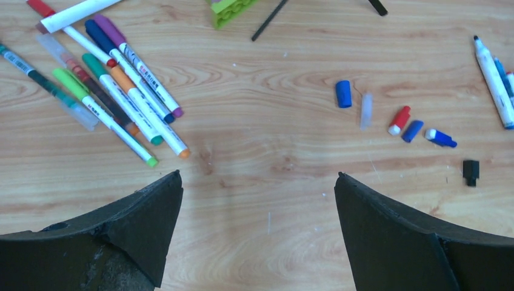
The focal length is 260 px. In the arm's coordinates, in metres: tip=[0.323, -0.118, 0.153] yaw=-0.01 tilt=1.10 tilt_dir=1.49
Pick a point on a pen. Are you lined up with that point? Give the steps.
Pen: at (63, 74)
Going straight down, the gripper lands at: (239, 189)
Offset right in the image: about -0.186 m
Offset up in the image: about 0.111 m
Image right, in the arm's axes = (cos(yaw), sin(yaw)) = (cos(-0.01), sin(-0.01)) = (1.000, -0.010)
Image up, in the arm's axes = (-sin(yaw), cos(yaw)) = (0.010, 1.000)
Move = offset right * image right + offset up * image up = -0.186 * (1.000, -0.010) + 0.111 * (0.010, 1.000) = (-0.185, 0.113) m
Target = tip + move = (0.323, -0.118) + (-0.185, 0.113) = (0.138, -0.005) m
Length of the move = sqrt((-0.185)^2 + 0.113^2) = 0.217 m
Lined up (within 0.02 m)? 0.217 >= 0.02, so no
